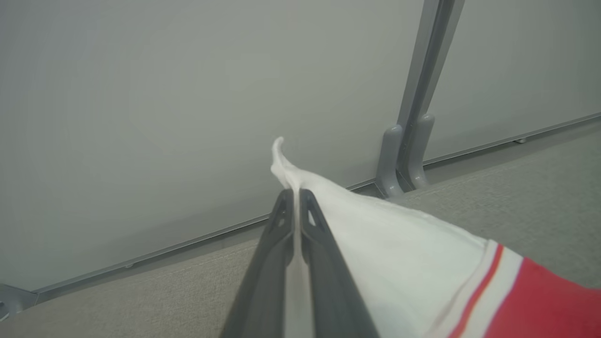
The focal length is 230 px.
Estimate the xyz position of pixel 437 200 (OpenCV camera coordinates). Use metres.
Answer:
(0.131, 0.021, 0.219)

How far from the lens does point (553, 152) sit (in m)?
0.234

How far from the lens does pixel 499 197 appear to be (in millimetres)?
207

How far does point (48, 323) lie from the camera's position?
0.209 metres

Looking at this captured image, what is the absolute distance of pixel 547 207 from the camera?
19.0cm

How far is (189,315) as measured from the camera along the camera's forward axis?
18.8 cm

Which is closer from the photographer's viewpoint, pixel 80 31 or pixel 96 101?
pixel 80 31

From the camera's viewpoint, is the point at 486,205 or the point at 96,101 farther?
the point at 96,101

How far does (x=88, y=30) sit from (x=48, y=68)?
0.061 m

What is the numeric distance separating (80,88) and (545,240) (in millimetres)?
466

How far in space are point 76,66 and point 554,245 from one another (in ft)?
1.532

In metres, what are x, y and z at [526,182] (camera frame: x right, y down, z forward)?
(0.216, 0.003, 0.213)

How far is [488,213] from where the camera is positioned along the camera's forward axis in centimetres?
19.8

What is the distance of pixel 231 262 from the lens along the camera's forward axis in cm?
22.2

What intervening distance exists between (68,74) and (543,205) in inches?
18.80

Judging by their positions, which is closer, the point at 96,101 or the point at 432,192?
the point at 432,192

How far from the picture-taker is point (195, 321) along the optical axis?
184 mm
